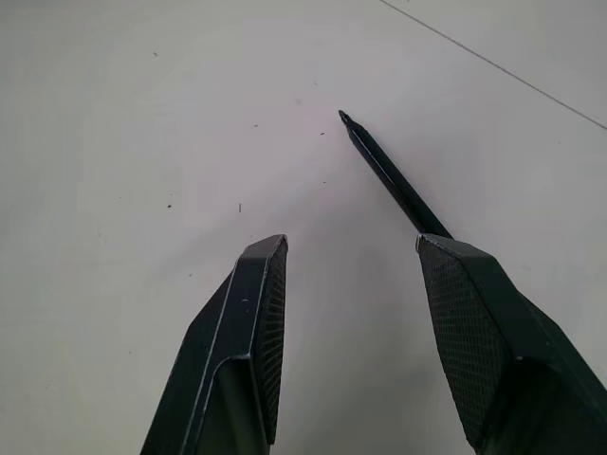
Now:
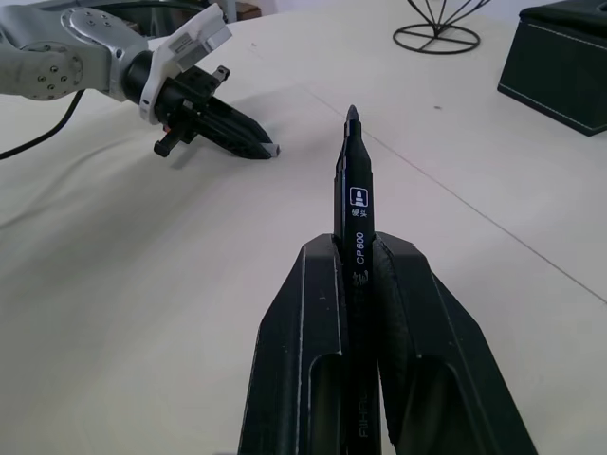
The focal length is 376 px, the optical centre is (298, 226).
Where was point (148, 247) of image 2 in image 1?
out of view
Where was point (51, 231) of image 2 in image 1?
out of view
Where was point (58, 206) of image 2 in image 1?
out of view
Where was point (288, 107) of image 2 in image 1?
out of view
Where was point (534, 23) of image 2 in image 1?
out of view
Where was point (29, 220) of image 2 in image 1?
out of view
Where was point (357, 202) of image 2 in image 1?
moved
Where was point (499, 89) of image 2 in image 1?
out of view
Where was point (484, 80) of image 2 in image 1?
out of view
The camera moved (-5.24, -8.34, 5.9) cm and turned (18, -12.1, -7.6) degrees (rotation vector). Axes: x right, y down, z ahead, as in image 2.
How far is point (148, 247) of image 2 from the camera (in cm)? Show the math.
Match in image 1: out of view, so can't triangulate
Depth ≈ 28.4 cm
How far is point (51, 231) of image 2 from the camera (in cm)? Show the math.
Match in image 1: out of view, so can't triangulate
Depth ≈ 30.0 cm
